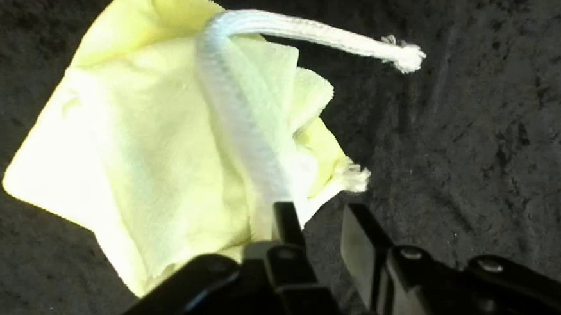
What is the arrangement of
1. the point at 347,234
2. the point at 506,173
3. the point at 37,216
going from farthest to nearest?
the point at 506,173, the point at 37,216, the point at 347,234

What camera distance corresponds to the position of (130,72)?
0.235 meters

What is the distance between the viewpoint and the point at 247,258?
134mm

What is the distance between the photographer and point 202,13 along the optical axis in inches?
11.49

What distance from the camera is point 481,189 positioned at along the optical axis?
16.03 inches

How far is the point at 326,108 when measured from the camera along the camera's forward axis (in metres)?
0.352

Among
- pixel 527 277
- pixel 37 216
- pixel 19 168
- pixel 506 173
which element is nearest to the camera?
pixel 527 277

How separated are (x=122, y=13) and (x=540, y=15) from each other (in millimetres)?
307

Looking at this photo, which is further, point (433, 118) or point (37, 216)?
point (433, 118)

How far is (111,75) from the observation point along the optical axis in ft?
0.760

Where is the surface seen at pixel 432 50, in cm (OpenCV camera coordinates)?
(11.1, -7.9, 36.2)

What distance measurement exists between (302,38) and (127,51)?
0.391 ft

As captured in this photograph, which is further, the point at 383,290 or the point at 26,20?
the point at 26,20

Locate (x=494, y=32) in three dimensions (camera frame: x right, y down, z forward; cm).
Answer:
(15.9, -9.4, 37.1)

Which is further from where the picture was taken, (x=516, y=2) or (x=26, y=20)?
(x=516, y=2)

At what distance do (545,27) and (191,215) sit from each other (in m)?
0.319

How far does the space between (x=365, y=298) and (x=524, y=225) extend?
33.7cm

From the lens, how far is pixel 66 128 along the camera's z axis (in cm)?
26.9

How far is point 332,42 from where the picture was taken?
1.087 ft

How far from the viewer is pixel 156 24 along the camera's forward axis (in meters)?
0.274

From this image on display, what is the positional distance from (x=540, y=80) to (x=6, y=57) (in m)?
0.392

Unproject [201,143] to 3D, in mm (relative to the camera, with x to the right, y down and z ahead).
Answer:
(-38, -7, 224)

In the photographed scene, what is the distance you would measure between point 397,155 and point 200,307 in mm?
297
